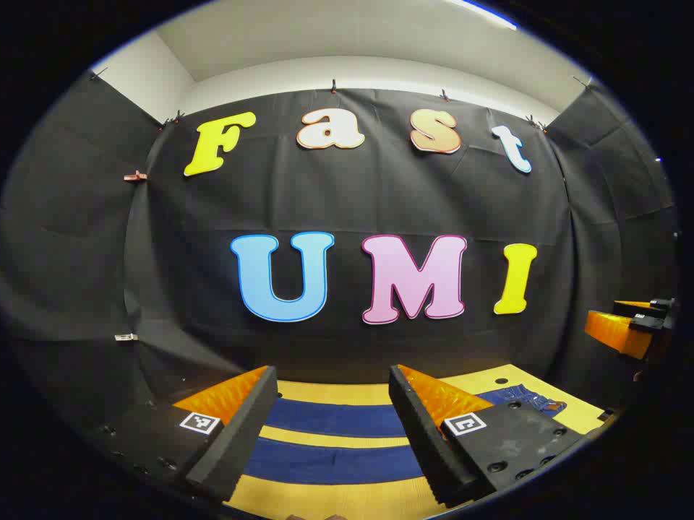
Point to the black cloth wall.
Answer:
(336, 195)

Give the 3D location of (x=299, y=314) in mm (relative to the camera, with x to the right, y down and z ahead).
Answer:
(-157, 207, 739)

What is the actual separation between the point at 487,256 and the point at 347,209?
1.838ft

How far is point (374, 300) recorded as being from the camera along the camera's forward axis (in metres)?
0.745

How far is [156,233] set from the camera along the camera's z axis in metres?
0.715

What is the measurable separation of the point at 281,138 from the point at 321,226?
1.401 ft

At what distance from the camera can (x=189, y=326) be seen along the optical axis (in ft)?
2.395

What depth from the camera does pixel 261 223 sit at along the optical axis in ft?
2.396

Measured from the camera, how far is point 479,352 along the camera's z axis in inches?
30.75

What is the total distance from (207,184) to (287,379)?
0.913 m

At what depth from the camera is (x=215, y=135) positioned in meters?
0.719

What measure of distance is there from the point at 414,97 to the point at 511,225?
74.8 cm

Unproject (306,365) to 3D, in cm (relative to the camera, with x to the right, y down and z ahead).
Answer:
(-14.7, 44.4, 76.3)

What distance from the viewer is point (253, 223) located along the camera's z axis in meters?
0.730

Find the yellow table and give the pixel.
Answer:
[336, 498]

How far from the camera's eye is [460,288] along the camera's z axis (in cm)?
76.0
